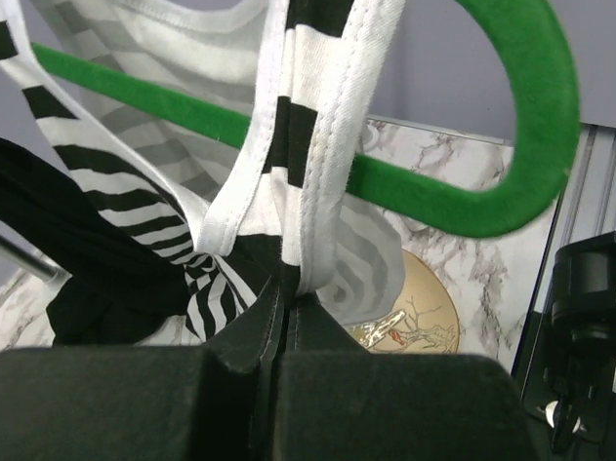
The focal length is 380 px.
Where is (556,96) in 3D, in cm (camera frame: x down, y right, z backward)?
(-2.8, 5.2, -8.0)

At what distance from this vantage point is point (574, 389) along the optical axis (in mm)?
373

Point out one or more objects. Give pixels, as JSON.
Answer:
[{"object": "green hanger", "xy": [438, 202]}]

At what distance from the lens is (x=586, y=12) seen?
0.44m

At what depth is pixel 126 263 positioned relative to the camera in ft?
1.44

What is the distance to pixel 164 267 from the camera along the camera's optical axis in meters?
0.49

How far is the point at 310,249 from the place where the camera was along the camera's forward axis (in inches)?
4.26

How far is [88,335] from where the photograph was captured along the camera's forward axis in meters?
0.49

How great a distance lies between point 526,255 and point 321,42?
469mm

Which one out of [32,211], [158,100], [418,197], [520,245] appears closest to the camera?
[418,197]

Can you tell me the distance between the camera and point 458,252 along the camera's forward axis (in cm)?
48.8

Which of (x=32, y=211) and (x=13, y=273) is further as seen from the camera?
(x=13, y=273)

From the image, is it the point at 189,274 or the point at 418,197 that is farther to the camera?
the point at 189,274

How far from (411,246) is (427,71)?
28.8 cm

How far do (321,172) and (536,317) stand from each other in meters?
0.43

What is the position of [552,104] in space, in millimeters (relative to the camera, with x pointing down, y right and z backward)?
(-27, 52, -81)

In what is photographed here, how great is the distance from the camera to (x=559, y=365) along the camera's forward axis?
38.8 cm

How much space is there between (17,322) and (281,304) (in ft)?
2.16
